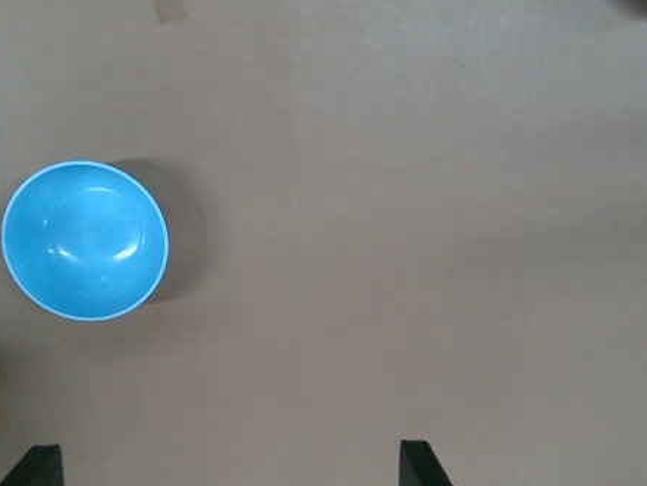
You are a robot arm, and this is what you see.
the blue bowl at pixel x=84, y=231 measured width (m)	0.13
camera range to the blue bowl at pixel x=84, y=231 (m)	0.50
